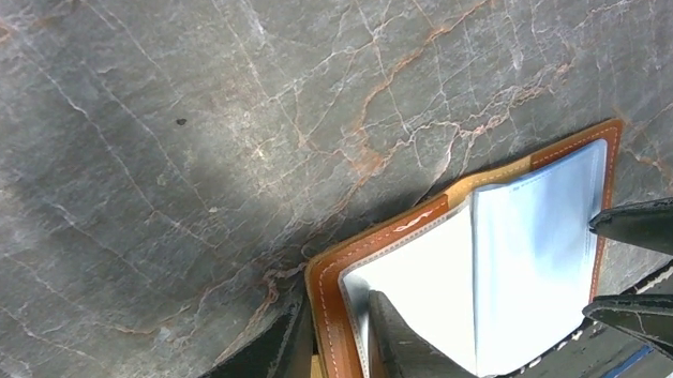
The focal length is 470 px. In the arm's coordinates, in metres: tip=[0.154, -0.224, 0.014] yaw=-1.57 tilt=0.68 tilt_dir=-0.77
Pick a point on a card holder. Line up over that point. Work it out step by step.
Card holder: at (436, 222)
Spot straight below the gripper: (338, 302)
Gap right in the picture ≈ 0.042 m
Gap up in the picture ≈ 0.019 m
Picture right, in the arm's axes = (cos(yaw), sin(yaw)) = (cos(-1.57), sin(-1.57)) = (0.001, -1.000)
Picture up, in the arm's axes = (-sin(yaw), cos(yaw)) = (1.000, 0.001)
Move = gap right · picture right + gap up · picture up = 0.042 · (0.001, -1.000) + 0.019 · (1.000, 0.001) = (0.019, -0.042) m
Target = tip + move = (0.154, -0.224) + (0.019, -0.042) = (0.173, -0.266) m
Distance to move = √(0.019² + (-0.042)²) = 0.046 m
Lined up already (within 0.02 m)? 0.046 ≥ 0.02, so no
